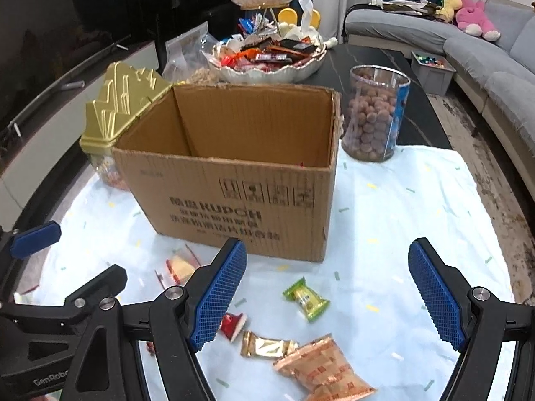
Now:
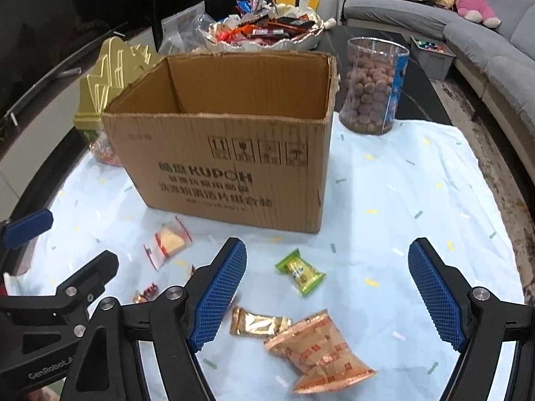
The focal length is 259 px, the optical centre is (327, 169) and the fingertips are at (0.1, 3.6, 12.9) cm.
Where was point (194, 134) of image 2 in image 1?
[205, 176]
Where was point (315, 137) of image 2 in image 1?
[320, 183]
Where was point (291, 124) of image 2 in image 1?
[299, 172]
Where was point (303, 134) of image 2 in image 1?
[310, 180]
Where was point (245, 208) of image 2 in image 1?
[253, 240]
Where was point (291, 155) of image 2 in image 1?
[299, 198]
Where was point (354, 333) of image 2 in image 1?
[356, 355]
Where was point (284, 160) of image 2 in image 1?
[292, 202]
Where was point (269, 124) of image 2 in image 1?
[278, 171]
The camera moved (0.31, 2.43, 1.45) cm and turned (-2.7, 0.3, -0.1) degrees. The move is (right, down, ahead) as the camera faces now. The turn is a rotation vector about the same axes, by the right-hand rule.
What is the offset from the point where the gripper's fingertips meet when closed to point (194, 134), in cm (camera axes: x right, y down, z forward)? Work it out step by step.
Match in image 1: (205, 176)
Lens distortion: too large to triangulate
Depth by eye ≈ 18.7 cm
Right of the camera ≈ -10.7 cm
Down from the camera ≈ -2.8 cm
From the fingertips = (right, down, depth) - fingertips = (-10.7, -2.8, 18.7) - (0.1, 3.6, 12.9) = (-10.8, -6.4, 5.8) cm
Between the fingers? no
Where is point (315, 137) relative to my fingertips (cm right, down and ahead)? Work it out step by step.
Match in image 1: (320, 183)
Lens distortion: small
With the camera's turn undone = (320, 183) rotated by (2.7, -0.3, 0.1) degrees = (319, 171)
Shift in y = 171 - 137 = 34 px
Pixels from centre = 171 - 169 = 2 px
Depth = (focal length · move down - pixels from centre · move ahead) / shift = (259 · 2.43 - 2 · 1.45) / 34 = (629.37 - 2.9) / 34 = 626.47 / 34 = 18.4 cm
Right of the camera = (x - centre x) · depth / focal length = (315 - 327) · 18.4 / 259 = -0.9 cm
Down from the camera = (y - centre y) · depth / focal length = (137 - 169) · 18.4 / 259 = -2.3 cm
From the fingertips = (right, down, depth) - fingertips = (-0.9, -2.3, 18.4) - (0.1, 3.6, 12.9) = (-1.0, -5.9, 5.5) cm
Between the fingers? no
